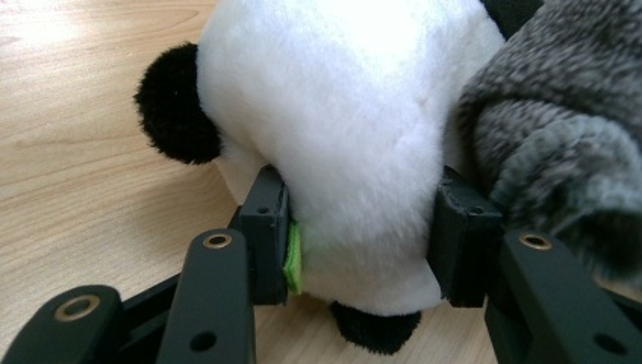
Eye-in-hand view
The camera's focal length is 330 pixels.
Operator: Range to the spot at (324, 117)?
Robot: approx. 8.0 cm
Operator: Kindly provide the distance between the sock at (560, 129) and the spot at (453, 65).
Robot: approx. 3.6 cm
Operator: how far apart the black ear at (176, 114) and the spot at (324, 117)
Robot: approx. 4.8 cm
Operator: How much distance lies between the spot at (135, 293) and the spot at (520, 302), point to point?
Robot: approx. 12.0 cm
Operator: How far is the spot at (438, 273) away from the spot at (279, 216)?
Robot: approx. 4.3 cm
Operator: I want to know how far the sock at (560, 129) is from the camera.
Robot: approx. 8.0 cm
